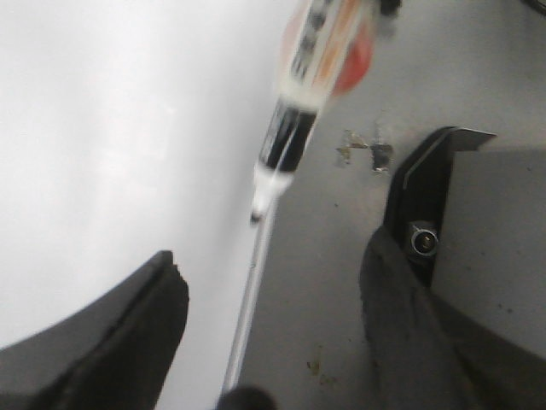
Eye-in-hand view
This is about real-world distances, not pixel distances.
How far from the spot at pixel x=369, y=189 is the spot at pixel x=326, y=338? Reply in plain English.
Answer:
Straight-line distance, the spot at pixel x=326, y=338 to the spot at pixel x=369, y=189: 0.371 m.
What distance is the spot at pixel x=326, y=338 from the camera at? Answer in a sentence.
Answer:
The camera sees the spot at pixel x=326, y=338 at a depth of 0.997 m.
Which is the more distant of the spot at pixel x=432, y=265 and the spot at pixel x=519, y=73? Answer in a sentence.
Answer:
Comparing the spot at pixel x=432, y=265 with the spot at pixel x=519, y=73, the object at greater depth is the spot at pixel x=519, y=73.
